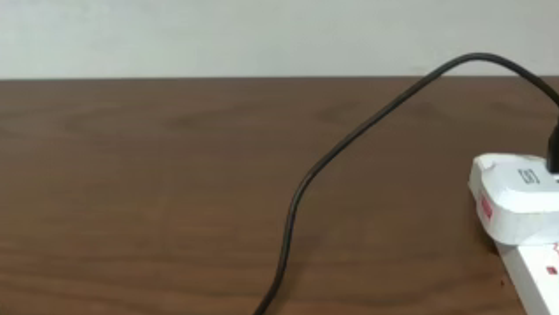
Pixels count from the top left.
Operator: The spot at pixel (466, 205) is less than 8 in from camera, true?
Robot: No
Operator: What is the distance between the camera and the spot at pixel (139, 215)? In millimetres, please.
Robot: 413 mm
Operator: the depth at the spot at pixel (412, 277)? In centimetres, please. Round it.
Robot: 35 cm
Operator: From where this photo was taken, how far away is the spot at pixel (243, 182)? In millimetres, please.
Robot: 445 mm
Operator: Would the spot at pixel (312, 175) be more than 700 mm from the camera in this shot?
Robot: No
